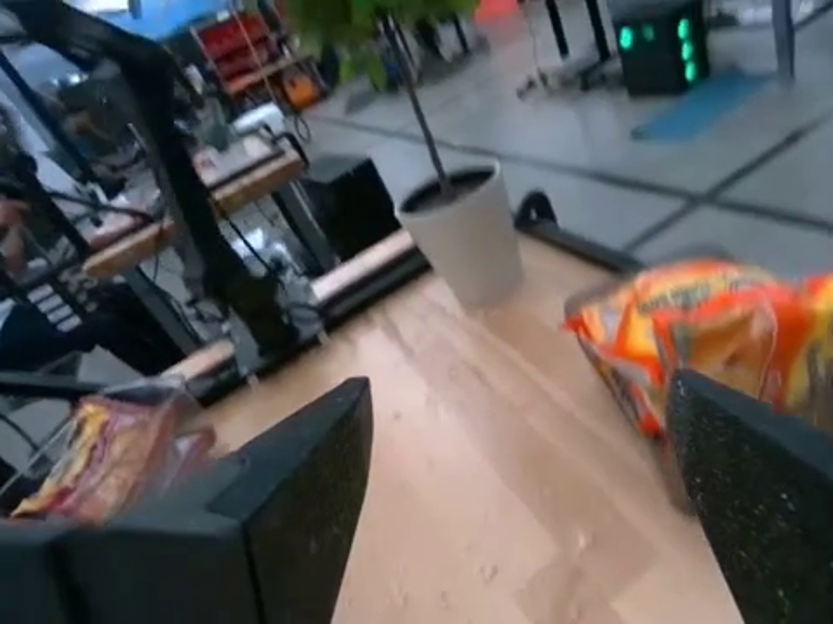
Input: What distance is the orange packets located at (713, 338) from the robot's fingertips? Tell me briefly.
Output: About 23.0 cm straight-line.
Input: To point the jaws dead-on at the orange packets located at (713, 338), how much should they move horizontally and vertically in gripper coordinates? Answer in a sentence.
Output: Go 12.3 cm right and 6.5 cm down.
